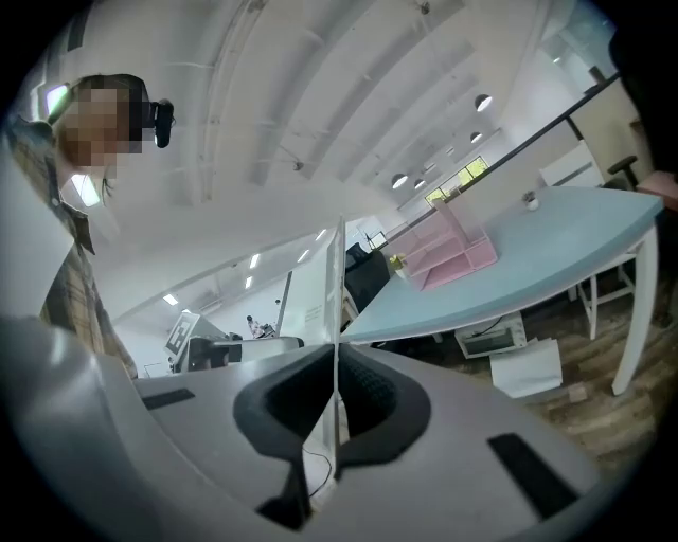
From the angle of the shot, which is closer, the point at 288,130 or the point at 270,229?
the point at 288,130

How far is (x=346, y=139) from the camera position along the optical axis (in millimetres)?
3351

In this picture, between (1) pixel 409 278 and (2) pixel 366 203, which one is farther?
(2) pixel 366 203

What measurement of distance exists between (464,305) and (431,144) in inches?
250.89

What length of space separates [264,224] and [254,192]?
0.741m

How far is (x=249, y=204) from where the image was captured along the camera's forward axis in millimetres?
2912

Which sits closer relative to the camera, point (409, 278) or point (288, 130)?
point (409, 278)

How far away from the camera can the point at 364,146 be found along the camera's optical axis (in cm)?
377.6

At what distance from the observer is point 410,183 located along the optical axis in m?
5.725

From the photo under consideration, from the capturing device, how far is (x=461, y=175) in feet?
15.077

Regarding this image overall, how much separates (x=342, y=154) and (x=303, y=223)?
2.187 m

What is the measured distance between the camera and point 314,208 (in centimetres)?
404.9

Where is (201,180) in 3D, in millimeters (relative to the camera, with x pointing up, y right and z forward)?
(1328, -2122, 1832)

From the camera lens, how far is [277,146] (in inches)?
93.53

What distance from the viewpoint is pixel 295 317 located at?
16.5 cm

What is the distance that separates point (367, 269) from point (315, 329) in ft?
3.908

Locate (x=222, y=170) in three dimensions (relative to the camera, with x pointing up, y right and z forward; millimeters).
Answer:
(1585, -1929, 2069)
